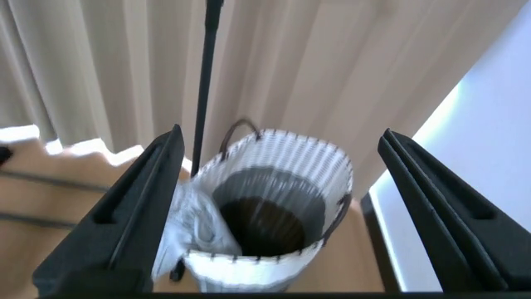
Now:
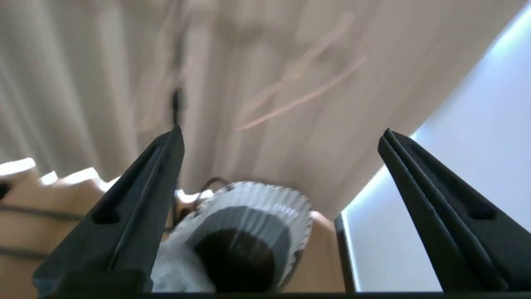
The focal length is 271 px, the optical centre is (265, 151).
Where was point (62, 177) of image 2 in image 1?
[67, 146]
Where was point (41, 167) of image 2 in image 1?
[46, 134]
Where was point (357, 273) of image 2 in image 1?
[394, 252]
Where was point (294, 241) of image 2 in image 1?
[330, 203]
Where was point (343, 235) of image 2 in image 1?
[375, 216]
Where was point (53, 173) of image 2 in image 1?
[58, 141]
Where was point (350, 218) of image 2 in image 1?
[381, 197]
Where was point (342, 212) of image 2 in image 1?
[370, 190]
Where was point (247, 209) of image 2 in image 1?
[274, 171]
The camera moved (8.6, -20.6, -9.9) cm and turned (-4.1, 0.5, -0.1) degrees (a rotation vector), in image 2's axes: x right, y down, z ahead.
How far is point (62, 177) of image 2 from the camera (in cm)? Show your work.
Match in image 1: (67, 146)
Lens distortion: small
Without the rotation = (67, 146) rotated by (4.1, -0.5, 0.1) degrees = (63, 126)
Shift in y = 126 − 177 = -51 px
Pixels from centre = 126 − 151 = -25 px
Depth = (focal length × move down − pixels from centre × move ahead) ÷ shift = (271 × (-20.6) − (-25) × (-9.9)) ÷ (-51) = (-5582.6 − 247.5) ÷ (-51) = -5830.1 ÷ (-51) = 114.3 cm
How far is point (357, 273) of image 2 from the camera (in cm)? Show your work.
Match in image 1: (394, 252)
Lens distortion: small
Without the rotation = (394, 252) rotated by (4.1, -0.5, 0.1) degrees = (388, 230)
Shift in y = 230 − 273 = -43 px
Pixels from centre = 230 − 151 = 79 px
Depth = (focal length × move down − pixels from centre × move ahead) ÷ shift = (271 × (-20.6) − 79 × (-9.9)) ÷ (-43) = (-5582.6 − (-782.1)) ÷ (-43) = -4800.5 ÷ (-43) = 111.6 cm
